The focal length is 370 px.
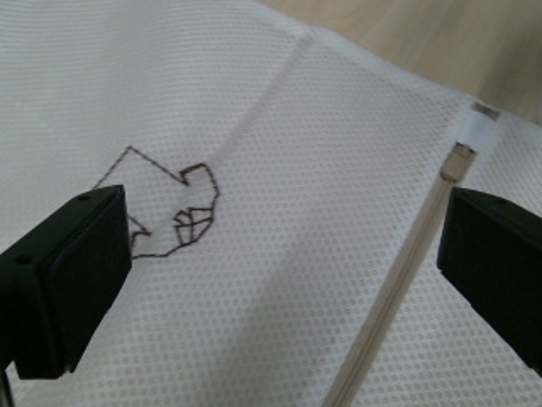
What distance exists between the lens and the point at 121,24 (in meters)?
0.24

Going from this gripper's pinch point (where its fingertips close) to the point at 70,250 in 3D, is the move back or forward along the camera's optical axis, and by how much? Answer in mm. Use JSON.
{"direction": "back", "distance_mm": 43}

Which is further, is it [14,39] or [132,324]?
[14,39]

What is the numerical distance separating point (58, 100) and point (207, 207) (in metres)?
0.12

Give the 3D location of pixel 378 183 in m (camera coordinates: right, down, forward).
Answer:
(0.059, -0.011, 0.204)

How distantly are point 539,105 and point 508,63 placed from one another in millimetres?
35

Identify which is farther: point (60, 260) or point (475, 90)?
point (475, 90)

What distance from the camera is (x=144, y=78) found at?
0.733 ft

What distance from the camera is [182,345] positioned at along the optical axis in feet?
0.55

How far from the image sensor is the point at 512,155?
0.22 meters

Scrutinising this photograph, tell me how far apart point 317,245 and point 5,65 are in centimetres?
22.1

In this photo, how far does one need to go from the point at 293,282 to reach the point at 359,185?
2.55 inches

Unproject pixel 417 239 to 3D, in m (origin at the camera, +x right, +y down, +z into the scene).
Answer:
(0.076, 0.019, 0.193)

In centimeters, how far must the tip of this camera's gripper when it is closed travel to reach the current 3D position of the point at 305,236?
8.1

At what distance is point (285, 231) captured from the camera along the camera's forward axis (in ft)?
0.62

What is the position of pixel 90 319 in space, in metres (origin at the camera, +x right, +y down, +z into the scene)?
(-0.039, 0.025, 0.077)

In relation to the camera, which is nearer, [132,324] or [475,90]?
[132,324]

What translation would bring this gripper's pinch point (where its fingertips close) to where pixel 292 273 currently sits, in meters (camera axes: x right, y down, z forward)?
(0.004, 0.033, 0.071)

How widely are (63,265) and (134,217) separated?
12.7 centimetres

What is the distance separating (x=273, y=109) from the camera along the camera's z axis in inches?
8.56

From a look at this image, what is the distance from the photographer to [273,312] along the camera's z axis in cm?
17.6

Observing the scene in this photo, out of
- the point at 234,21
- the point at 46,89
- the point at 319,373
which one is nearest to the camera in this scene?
the point at 319,373

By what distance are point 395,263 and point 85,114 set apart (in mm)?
192

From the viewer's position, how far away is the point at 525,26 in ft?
0.84

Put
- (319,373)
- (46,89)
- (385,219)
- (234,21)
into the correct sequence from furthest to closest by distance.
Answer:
(234,21), (46,89), (385,219), (319,373)

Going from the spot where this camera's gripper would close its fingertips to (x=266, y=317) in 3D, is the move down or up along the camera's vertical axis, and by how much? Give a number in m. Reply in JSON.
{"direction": "down", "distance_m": 0.052}

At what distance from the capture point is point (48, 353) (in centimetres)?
6.5
